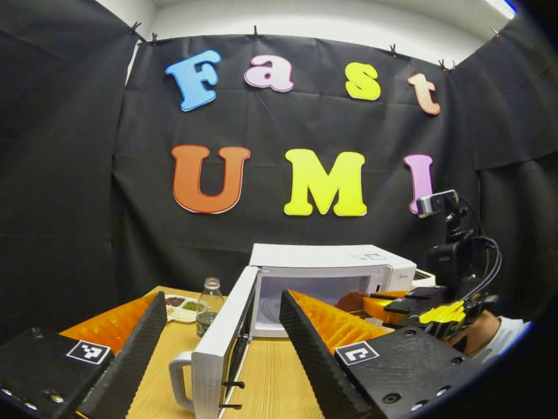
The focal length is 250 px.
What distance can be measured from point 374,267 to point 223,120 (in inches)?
32.45

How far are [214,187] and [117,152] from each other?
0.429 meters

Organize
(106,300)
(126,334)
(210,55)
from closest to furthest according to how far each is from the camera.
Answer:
(126,334) < (106,300) < (210,55)

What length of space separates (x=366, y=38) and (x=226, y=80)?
91.1 centimetres

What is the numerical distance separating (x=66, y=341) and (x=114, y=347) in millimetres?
21

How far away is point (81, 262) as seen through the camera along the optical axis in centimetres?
63.5

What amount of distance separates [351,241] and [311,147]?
44.9 centimetres

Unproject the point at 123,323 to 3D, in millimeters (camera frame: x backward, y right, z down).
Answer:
(-89, -71, 67)

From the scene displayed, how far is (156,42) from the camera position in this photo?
85.0 centimetres

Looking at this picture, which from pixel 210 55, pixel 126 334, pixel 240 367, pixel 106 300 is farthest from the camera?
pixel 210 55

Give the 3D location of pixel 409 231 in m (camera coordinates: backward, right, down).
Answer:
(-0.938, 0.565, 0.119)

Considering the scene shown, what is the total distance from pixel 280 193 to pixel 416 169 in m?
0.630

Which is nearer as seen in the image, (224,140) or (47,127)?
(47,127)

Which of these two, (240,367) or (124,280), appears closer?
(240,367)

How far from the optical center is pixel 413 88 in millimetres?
986

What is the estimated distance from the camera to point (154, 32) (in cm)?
89.1

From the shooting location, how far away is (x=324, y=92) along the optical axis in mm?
961

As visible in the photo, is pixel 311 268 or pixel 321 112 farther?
pixel 321 112

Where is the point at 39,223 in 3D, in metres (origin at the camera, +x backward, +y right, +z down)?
(-0.482, -0.733, 0.077)

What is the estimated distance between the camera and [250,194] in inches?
35.80

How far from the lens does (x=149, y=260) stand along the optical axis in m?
0.841

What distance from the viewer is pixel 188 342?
46.5 cm

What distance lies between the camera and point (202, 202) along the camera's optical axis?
2.861 feet
